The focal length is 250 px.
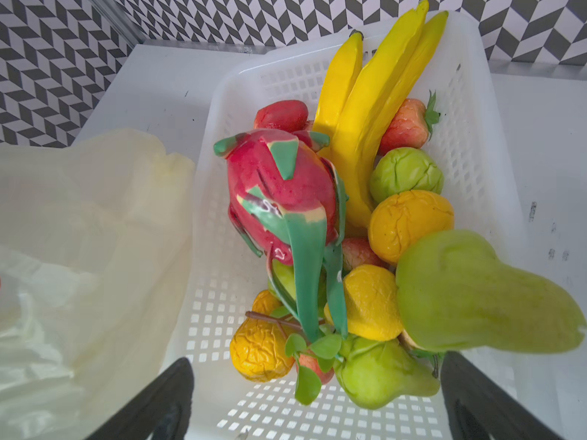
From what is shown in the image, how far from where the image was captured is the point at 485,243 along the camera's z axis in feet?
0.474

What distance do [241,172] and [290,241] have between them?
0.061 metres

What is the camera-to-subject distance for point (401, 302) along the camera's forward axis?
15.2 cm

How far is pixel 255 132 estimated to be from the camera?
0.198 metres

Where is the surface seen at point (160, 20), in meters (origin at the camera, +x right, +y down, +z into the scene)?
(-0.278, -0.392, 0.544)

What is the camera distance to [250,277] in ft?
0.963

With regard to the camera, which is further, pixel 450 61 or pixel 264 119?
pixel 264 119

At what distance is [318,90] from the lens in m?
0.286

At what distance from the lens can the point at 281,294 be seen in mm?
185

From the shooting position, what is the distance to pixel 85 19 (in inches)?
23.07

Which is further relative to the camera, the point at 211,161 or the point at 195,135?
the point at 195,135

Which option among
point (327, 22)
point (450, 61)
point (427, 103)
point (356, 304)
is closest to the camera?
point (356, 304)

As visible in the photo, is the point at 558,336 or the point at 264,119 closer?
the point at 558,336

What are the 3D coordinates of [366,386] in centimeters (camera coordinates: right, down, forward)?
(5.5, 11.7, 18.2)

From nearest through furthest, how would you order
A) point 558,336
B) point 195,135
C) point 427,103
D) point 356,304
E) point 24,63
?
point 558,336 < point 356,304 < point 427,103 < point 195,135 < point 24,63

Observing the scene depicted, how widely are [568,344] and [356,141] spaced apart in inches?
7.56

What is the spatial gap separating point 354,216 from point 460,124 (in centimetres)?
11.7

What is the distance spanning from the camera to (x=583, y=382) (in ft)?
0.641

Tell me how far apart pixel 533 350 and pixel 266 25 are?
519mm

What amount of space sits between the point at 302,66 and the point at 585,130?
1.022 ft

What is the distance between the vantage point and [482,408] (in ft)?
0.220

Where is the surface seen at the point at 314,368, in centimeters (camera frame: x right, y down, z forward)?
(1.7, 11.1, 19.4)
